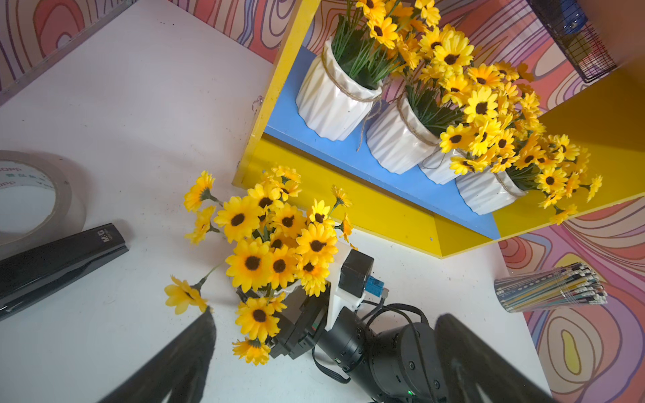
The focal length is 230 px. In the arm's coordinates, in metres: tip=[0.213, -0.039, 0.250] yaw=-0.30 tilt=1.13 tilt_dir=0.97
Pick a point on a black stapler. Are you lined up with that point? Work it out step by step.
Black stapler: at (59, 259)
Going straight down, the gripper lands at: (217, 343)
Error right in the picture ≈ -0.156 m
Error up in the picture ≈ 0.058 m
Picture right, in the arm's axes = (cos(yaw), sin(yaw)) = (cos(-0.30), sin(-0.30)) = (0.955, -0.296)
Picture up, in the arm's axes = (-sin(yaw), cos(yaw)) = (0.296, 0.955)
Move = error right × picture right + error up × picture up = -0.156 × (0.955, -0.296) + 0.058 × (0.296, 0.955) = (-0.132, 0.102) m
Goal = tip + move = (0.213, -0.039) + (-0.132, 0.102) = (0.081, 0.063) m
Length of the move = √((-0.132)² + 0.102²) = 0.167 m
Lined up (within 0.02 m)? 0.167 ≥ 0.02, so no
